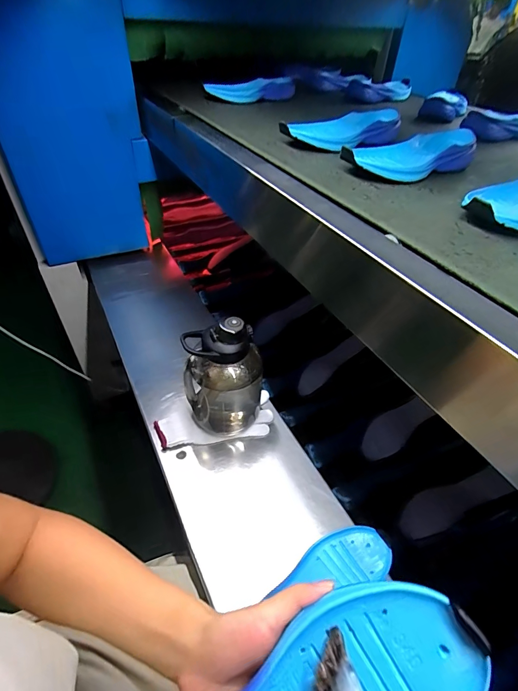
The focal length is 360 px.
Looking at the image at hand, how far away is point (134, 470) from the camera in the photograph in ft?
4.517

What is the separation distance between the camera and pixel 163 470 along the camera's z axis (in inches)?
24.47

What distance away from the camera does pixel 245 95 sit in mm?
820

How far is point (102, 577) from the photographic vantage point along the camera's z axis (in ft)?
0.949

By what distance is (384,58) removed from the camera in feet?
3.687

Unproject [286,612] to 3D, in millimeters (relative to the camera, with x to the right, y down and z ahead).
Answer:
(19, 185, 252)

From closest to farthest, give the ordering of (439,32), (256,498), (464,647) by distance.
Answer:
(464,647)
(256,498)
(439,32)

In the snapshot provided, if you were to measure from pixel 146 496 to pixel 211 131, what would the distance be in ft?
4.031

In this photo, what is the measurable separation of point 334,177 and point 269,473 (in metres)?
0.478

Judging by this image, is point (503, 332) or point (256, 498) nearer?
point (503, 332)

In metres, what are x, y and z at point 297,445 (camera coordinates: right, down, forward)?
(0.067, 0.177, 0.641)

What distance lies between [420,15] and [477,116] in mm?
620

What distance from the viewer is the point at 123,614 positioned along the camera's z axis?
0.898 feet

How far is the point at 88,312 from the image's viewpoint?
3.532ft

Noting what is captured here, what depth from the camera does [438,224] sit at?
42.5 cm

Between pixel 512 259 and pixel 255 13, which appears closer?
pixel 512 259

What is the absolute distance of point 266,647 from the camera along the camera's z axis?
243 millimetres

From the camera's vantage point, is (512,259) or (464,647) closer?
(464,647)

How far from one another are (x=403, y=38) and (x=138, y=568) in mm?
1439

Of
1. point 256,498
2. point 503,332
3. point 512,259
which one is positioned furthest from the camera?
point 256,498

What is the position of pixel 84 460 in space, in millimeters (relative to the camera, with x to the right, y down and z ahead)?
(-663, 435, 1377)

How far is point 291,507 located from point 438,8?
1.406 meters

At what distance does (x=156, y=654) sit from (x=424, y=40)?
1557 mm
